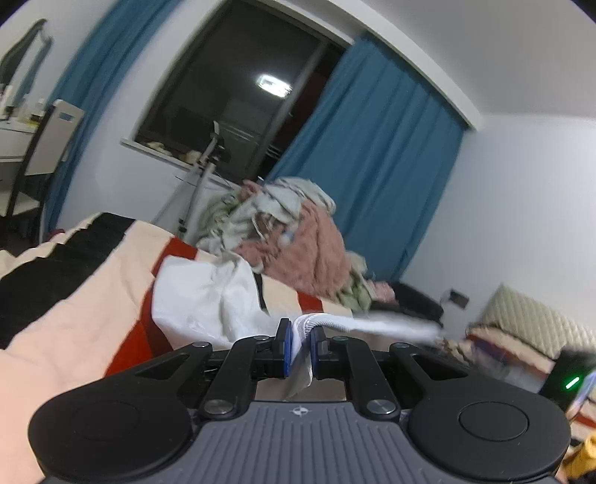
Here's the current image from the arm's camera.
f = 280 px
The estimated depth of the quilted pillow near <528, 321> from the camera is four feet.
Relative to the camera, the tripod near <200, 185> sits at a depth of five feet.
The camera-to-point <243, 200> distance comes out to five feet.
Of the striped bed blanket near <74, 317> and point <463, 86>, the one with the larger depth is point <463, 86>.
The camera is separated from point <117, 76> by four feet.
